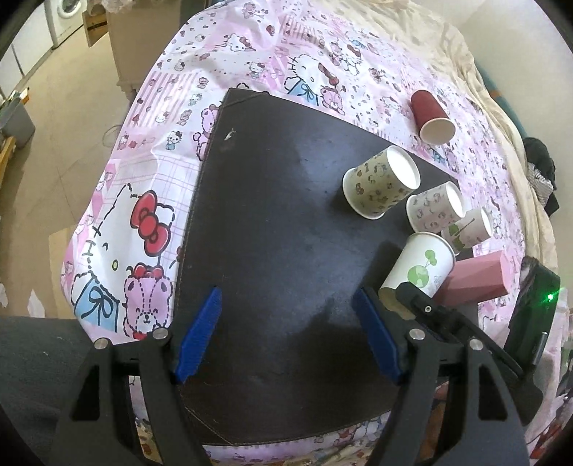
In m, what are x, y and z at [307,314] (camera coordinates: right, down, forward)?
(0.019, 0.077, 0.201)

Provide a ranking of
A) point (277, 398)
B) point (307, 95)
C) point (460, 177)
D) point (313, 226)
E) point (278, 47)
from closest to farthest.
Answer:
point (277, 398), point (313, 226), point (307, 95), point (278, 47), point (460, 177)

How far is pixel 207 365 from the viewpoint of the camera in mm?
155

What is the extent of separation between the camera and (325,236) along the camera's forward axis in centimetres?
23.2

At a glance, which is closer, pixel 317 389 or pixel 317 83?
pixel 317 389

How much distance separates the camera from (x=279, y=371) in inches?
6.93

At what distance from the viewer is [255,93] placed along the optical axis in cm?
25.8

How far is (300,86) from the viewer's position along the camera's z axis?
0.942 feet

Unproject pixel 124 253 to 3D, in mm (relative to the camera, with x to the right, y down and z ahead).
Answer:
(-136, 18, 152)

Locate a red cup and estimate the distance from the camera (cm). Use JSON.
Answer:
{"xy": [430, 113], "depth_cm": 34.6}

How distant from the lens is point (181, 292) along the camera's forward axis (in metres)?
0.166

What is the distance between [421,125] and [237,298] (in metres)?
0.464

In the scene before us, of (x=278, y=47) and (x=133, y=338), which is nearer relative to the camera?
(x=133, y=338)

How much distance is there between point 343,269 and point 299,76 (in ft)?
0.963

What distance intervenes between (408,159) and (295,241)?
15.8cm

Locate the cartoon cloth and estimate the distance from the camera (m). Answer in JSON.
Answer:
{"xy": [140, 215], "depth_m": 0.166}

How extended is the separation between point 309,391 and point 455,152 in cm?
57.9

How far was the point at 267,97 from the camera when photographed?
0.864 ft

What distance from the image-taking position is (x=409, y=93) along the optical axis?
0.427 meters
